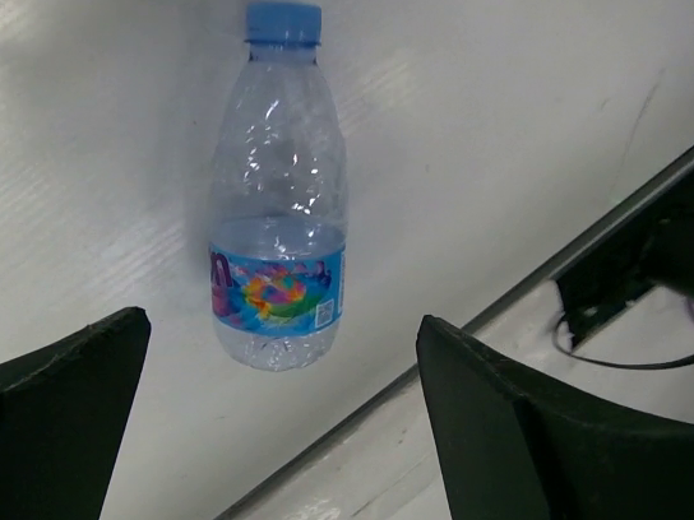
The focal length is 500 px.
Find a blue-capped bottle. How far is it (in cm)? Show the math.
Position in the image: (276, 196)
Endpoints: (278, 1), (278, 370)
Span in the image = 370 − 1 = 369 px
Real span ≈ 16.0 cm
Depth = focal length × real span ÷ span in the image = 500 × 16.0 ÷ 369 = 21.7 cm
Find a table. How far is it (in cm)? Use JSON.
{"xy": [46, 145], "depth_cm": 21.0}
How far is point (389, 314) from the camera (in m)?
0.34
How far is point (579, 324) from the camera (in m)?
0.42
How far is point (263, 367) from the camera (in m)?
0.24
